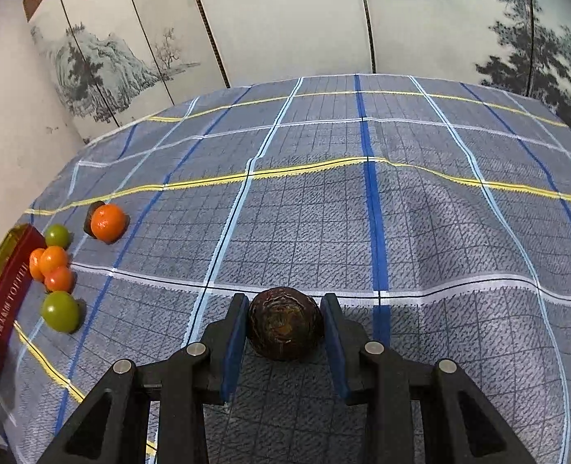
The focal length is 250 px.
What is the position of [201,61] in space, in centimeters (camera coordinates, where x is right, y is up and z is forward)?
(-30.9, 63.4, 74.3)

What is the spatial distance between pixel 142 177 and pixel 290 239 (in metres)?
0.236

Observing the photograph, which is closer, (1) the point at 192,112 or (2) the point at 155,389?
(2) the point at 155,389

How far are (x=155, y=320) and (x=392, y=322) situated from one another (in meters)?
0.141

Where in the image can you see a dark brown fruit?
(285, 324)

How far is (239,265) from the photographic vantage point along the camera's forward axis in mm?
157

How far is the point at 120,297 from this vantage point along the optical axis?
0.159 m

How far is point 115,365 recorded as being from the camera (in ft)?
0.195

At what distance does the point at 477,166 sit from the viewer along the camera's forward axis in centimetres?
17.2

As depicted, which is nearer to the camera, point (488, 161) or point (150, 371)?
point (150, 371)

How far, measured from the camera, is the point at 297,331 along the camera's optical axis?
0.100 m

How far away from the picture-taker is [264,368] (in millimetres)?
111

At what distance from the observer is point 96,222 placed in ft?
0.635

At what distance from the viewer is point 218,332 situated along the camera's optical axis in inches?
3.34

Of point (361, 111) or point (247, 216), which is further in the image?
point (361, 111)

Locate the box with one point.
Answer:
[3,303]

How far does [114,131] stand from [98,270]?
1.981ft

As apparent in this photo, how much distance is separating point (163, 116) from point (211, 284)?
0.417 metres

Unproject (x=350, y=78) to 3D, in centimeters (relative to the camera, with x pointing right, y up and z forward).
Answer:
(11.5, 27.1, 37.4)
